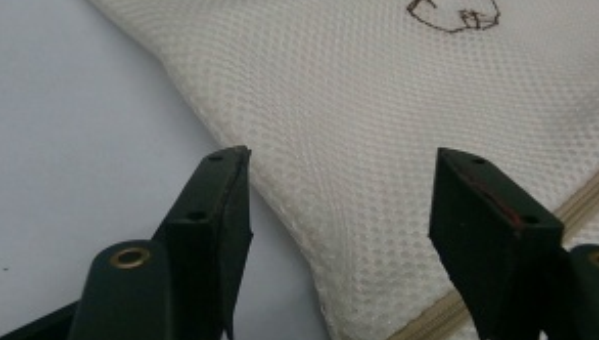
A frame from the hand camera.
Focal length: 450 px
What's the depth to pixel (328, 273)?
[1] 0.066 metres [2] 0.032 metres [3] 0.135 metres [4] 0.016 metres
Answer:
3
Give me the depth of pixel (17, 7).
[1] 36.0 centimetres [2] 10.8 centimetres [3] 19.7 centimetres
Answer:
3
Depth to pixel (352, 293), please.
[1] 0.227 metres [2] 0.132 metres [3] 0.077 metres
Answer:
2
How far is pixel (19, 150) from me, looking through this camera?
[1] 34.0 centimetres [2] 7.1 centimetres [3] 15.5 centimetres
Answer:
3
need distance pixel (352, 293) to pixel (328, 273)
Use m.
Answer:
0.009 metres.
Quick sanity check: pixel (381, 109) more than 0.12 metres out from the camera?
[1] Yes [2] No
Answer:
1
